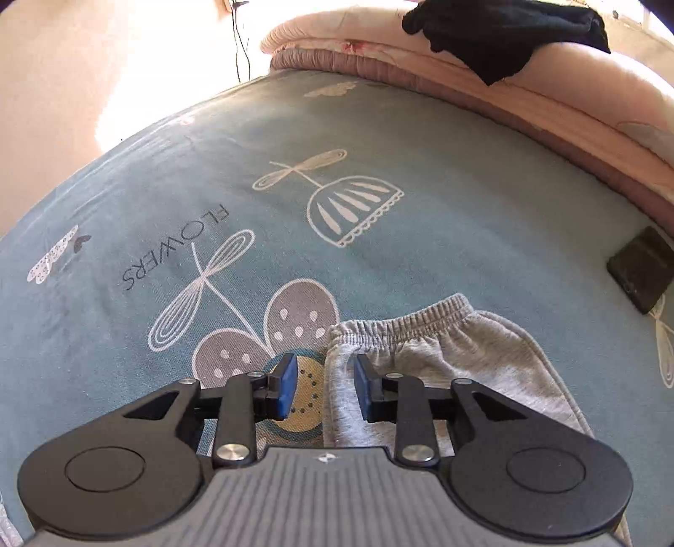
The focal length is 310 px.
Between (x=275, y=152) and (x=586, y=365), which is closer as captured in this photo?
(x=586, y=365)

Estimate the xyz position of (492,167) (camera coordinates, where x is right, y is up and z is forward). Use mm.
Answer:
(205, 150, 328)

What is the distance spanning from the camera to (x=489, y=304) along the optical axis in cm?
22.2

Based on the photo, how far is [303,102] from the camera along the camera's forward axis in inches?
19.21

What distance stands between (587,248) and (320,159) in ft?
1.064

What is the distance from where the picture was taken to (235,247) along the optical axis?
28.6 cm

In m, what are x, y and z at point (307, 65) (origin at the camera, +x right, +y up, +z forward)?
(-0.047, 0.562, 0.645)

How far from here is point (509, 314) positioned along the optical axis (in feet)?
0.702

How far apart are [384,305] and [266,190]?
19.0 centimetres

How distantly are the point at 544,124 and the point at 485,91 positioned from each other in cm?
10.6

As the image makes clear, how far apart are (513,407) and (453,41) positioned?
0.441 metres

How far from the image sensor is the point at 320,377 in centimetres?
20.5

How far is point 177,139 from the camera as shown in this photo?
18.90 inches

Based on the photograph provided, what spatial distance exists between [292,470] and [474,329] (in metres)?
0.165

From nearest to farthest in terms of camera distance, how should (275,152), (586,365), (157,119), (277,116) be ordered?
(586,365) → (275,152) → (277,116) → (157,119)

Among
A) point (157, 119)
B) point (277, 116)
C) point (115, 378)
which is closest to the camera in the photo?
point (115, 378)

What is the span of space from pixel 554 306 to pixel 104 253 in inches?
19.05

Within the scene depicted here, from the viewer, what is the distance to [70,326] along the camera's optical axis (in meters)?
0.260

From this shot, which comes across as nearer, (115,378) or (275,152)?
(115,378)

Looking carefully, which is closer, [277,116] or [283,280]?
[283,280]

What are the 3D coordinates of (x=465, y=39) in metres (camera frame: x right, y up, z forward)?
(0.181, 0.323, 0.279)

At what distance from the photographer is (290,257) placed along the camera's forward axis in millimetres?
271

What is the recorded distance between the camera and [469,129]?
0.389 meters
